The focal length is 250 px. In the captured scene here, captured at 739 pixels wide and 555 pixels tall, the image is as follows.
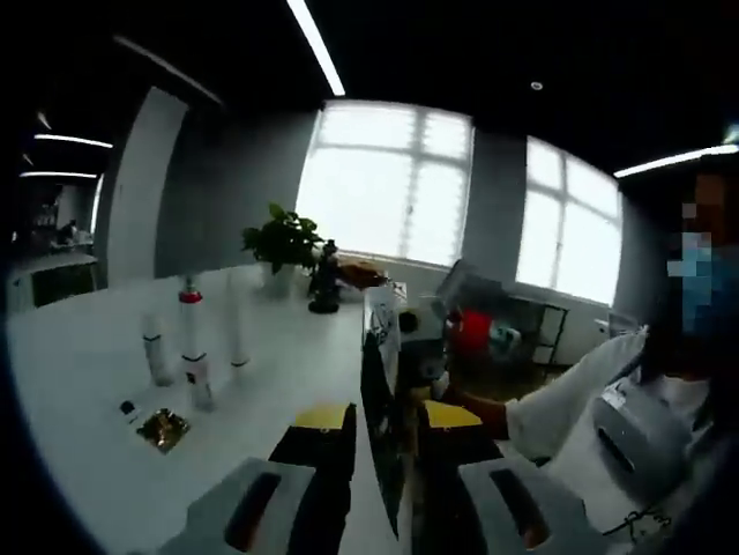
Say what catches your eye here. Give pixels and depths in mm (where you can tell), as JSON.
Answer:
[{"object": "potted plant", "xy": [281, 243], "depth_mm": 916}, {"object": "white bottle", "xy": [155, 348]}, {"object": "small bottle", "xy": [203, 391], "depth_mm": 245}, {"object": "thin dark panel", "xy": [379, 376]}, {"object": "red cap", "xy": [191, 297], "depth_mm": 316}, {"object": "slim white tube", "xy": [237, 335], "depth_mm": 326}]

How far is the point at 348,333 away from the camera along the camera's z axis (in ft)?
2.16

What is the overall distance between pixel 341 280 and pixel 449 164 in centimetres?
175.3

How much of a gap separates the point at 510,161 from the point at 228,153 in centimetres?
320.9

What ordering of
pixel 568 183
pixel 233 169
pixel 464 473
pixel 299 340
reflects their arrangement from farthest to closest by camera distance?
pixel 233 169
pixel 568 183
pixel 299 340
pixel 464 473

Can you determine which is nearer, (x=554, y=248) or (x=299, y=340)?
(x=299, y=340)

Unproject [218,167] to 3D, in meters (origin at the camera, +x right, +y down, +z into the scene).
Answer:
(-1.979, -1.508, 2.199)

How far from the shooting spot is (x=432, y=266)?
222.8 centimetres

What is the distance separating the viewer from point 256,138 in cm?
213.3

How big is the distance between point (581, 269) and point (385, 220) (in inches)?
90.00

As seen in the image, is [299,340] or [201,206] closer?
[299,340]

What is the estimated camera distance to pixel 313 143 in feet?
7.00

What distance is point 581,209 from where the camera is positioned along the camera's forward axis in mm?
1974

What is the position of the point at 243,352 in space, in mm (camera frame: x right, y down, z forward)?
(-223, 98, 340)

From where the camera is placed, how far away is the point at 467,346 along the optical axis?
59.22 inches

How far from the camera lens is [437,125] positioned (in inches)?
78.71

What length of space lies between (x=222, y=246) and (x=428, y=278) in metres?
2.34

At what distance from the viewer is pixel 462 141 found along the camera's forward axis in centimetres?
201.0
